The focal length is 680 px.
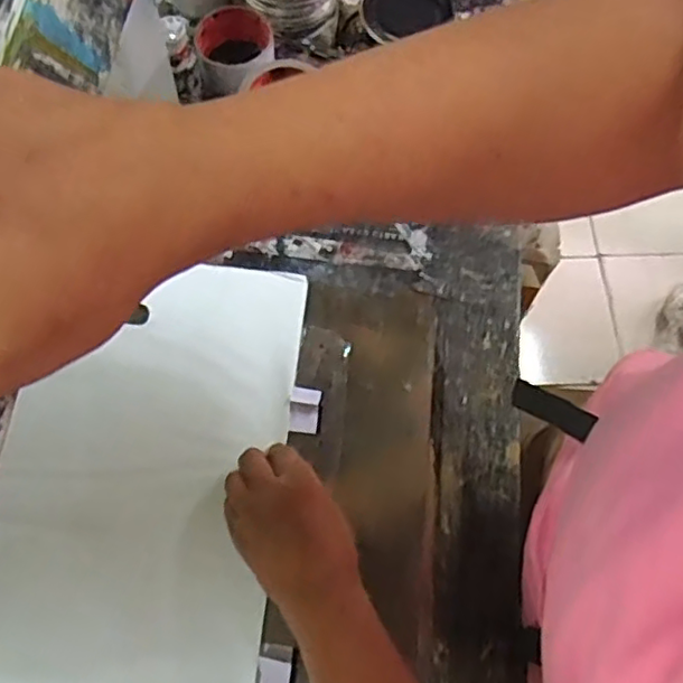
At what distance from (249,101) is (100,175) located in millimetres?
61

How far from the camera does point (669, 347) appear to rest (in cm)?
150.0

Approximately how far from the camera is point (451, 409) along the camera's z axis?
0.632 meters

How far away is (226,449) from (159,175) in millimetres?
437

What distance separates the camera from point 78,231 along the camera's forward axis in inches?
7.49

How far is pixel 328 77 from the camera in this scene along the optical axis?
0.766 ft

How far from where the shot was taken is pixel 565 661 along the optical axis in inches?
14.33

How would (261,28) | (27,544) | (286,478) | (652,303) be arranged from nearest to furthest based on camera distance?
(286,478)
(27,544)
(261,28)
(652,303)

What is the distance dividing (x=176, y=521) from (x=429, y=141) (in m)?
0.462

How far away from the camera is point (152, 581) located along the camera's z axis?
58.5 centimetres

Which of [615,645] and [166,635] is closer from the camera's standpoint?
[615,645]

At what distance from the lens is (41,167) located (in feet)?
0.610

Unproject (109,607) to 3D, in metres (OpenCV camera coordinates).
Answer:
(-0.195, 0.221, 0.572)

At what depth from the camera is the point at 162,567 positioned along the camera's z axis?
1.935 ft

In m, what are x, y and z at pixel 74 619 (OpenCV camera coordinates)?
(-0.221, 0.228, 0.564)

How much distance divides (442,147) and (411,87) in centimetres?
2.4

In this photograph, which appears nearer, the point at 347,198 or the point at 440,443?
the point at 347,198

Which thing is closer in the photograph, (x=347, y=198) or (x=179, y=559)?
(x=347, y=198)

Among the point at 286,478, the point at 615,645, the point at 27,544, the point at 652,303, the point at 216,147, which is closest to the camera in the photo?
the point at 216,147

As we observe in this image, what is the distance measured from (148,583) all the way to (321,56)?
0.561m

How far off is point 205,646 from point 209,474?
138mm

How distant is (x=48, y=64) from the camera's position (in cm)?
23.4

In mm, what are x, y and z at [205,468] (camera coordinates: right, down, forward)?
(-123, 113, 611)
